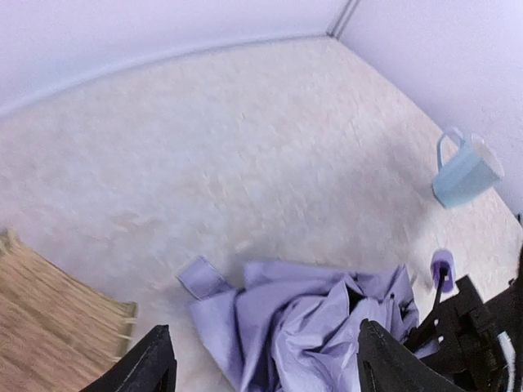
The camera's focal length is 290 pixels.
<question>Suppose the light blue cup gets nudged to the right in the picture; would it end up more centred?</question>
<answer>No</answer>
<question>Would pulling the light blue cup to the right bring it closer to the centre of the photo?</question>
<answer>No</answer>
